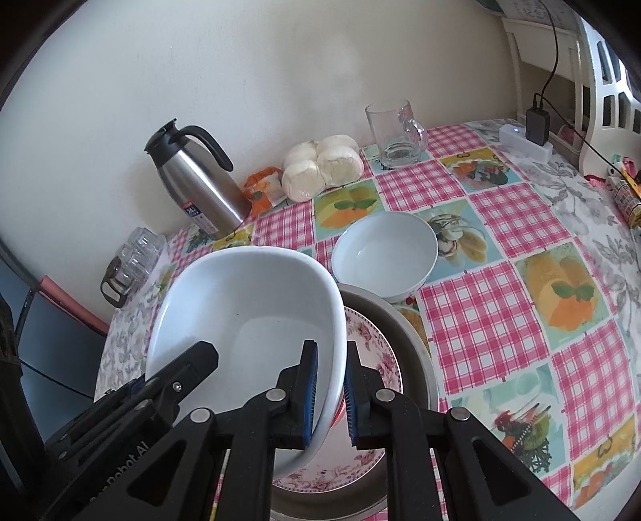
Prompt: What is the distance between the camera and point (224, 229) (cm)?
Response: Roughly 48.9 cm.

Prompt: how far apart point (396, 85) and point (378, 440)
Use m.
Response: About 0.600 m, straight-line.

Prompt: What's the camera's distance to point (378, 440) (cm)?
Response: About 6.6 cm from the camera.

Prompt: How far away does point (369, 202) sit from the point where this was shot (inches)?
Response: Roughly 14.7 in.

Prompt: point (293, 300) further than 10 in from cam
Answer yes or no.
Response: no

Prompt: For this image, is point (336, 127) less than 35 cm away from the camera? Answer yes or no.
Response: no

